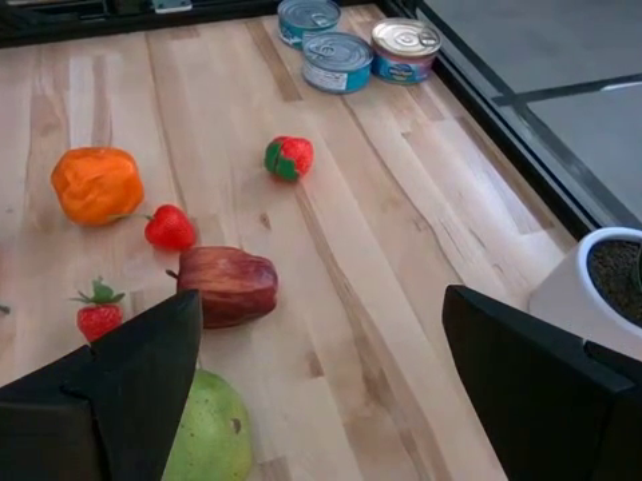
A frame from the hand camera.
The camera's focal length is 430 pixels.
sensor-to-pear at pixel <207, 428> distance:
23.6 centimetres.
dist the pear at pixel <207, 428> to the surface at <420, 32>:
51.4 centimetres.
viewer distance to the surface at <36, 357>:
31.2 centimetres.
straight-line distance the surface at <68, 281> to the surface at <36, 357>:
6.6 centimetres.
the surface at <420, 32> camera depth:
54.9 centimetres.
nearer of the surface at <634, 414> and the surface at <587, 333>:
The surface at <634, 414>.
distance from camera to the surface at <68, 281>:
35.1 centimetres.
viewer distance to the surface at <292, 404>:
31.3 centimetres.
